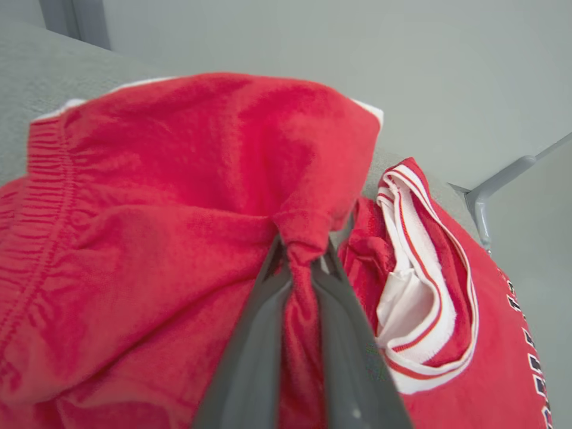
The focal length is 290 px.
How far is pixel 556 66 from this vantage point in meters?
0.499

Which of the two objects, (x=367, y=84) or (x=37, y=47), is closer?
(x=37, y=47)

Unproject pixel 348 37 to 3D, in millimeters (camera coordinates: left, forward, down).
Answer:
(-106, 489, -298)

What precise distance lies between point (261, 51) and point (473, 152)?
0.534 metres

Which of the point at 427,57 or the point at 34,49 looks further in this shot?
the point at 427,57

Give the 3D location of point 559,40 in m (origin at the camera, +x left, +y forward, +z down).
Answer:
(-0.457, 0.461, -0.291)

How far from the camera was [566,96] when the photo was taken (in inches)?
21.42

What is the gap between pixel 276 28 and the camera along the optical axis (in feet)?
1.598

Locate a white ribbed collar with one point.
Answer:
[420, 286]

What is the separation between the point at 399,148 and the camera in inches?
27.21

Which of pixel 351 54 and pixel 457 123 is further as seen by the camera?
pixel 457 123

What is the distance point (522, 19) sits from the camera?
17.37 inches

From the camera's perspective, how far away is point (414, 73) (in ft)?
1.754

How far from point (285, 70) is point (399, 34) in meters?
0.203

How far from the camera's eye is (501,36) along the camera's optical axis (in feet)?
1.534

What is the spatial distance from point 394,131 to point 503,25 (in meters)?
0.256

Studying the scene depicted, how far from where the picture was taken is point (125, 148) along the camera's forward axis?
14.6cm

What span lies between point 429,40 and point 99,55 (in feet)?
1.610
